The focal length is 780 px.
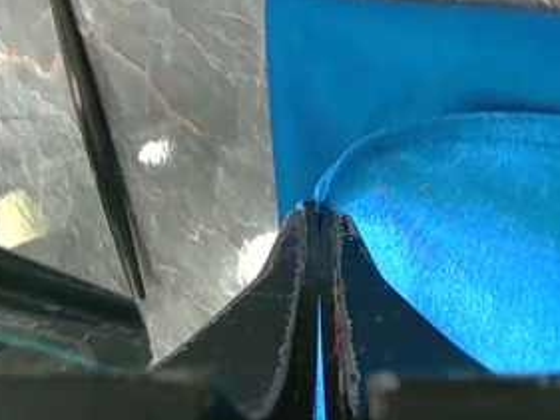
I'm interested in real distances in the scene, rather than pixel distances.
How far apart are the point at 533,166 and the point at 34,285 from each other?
0.126 metres

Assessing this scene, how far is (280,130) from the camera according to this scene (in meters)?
0.203

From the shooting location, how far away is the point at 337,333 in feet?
0.298

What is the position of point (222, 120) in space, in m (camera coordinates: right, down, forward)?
(-0.017, -0.028, 0.238)

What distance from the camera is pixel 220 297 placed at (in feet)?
0.897

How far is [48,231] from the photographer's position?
1.202 feet

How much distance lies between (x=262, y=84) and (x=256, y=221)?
0.151ft

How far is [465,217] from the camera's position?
16.6cm

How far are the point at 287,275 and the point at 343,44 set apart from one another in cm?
8.5

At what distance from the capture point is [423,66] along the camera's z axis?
0.166 m

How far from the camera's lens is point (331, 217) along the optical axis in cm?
14.0

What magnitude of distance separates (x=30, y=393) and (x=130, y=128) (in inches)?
9.91

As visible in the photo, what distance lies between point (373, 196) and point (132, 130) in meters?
0.125

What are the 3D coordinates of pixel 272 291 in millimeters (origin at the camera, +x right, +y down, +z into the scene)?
(-1, 10, 104)

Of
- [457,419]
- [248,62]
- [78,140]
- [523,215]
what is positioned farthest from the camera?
[78,140]

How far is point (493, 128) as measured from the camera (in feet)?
0.514

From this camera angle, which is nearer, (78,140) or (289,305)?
(289,305)

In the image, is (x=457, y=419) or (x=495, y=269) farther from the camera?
(x=495, y=269)

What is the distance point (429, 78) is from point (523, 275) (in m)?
0.046

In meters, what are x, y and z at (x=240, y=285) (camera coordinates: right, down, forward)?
(-0.013, 0.024, 0.262)

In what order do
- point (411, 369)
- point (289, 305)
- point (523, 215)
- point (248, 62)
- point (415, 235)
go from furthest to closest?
point (248, 62), point (415, 235), point (523, 215), point (289, 305), point (411, 369)

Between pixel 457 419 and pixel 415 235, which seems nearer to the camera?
pixel 457 419

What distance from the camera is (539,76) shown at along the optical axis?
0.149 metres
